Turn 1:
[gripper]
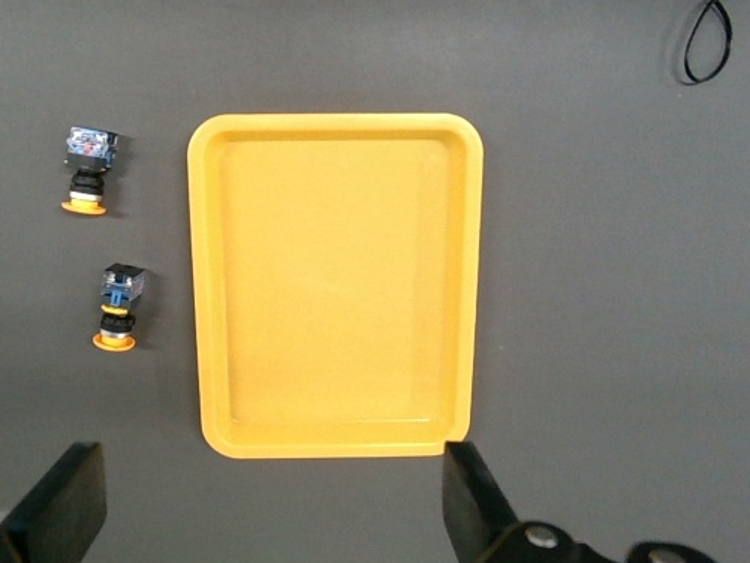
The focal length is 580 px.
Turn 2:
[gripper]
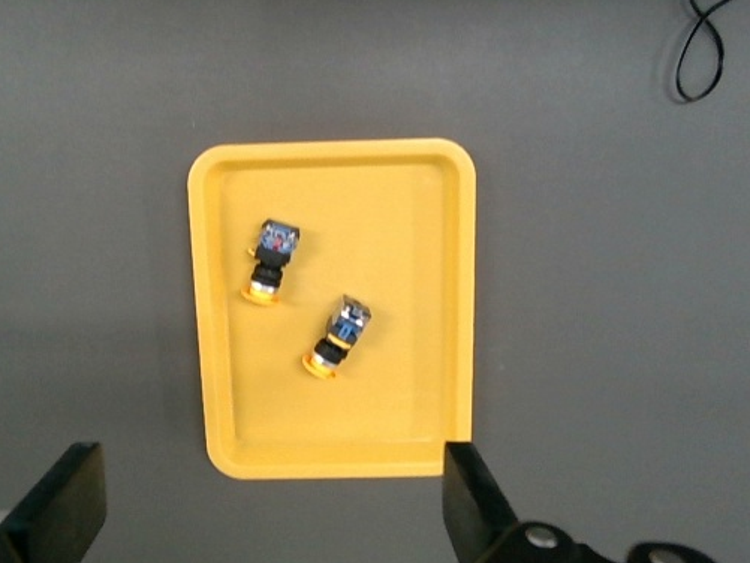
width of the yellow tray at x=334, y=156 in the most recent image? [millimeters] Looks like 266 mm.
